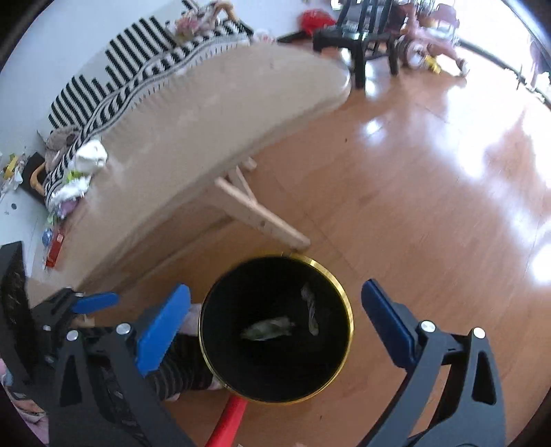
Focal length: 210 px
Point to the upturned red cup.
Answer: No upturned red cup in view, so I can't say.
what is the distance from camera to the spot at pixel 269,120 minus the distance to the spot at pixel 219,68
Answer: -16.4 cm
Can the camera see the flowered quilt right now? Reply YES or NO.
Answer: NO
